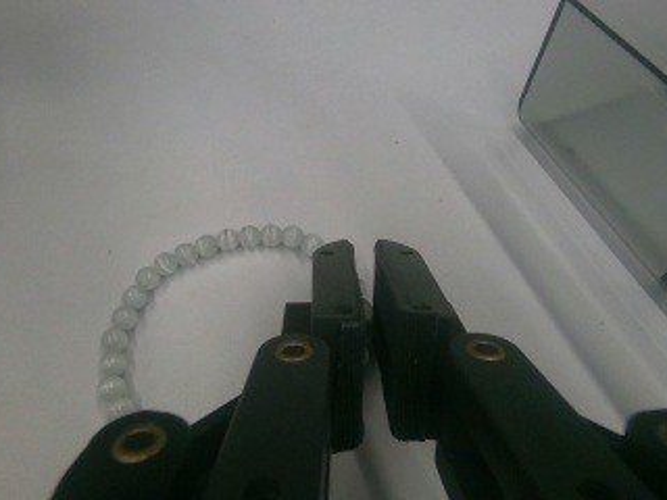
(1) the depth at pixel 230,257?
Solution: 12.1 centimetres
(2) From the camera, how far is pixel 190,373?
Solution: 10.5 centimetres
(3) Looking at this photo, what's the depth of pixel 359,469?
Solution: 9.5 centimetres
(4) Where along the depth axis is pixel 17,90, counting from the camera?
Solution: 15.3 centimetres
